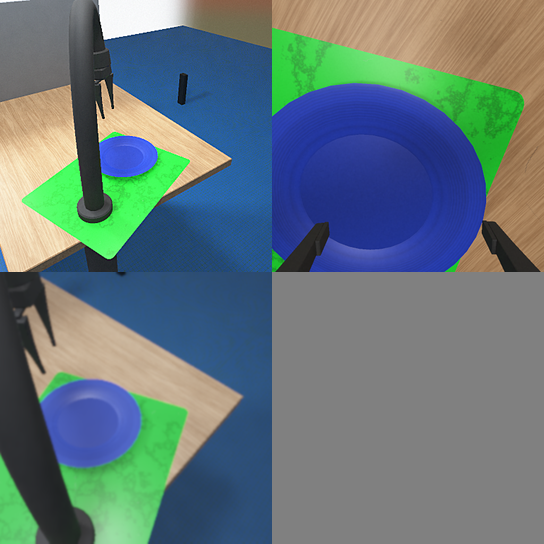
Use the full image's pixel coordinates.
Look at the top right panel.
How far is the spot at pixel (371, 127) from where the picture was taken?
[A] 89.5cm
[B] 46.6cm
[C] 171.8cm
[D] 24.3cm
D
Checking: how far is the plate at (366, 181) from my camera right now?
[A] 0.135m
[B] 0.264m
B
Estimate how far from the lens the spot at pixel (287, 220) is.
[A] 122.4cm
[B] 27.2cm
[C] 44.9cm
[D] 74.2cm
B
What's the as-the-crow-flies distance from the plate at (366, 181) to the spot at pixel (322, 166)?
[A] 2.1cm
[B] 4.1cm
B
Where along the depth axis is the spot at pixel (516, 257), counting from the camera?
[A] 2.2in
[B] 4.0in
B
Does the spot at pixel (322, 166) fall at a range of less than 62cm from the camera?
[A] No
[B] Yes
B
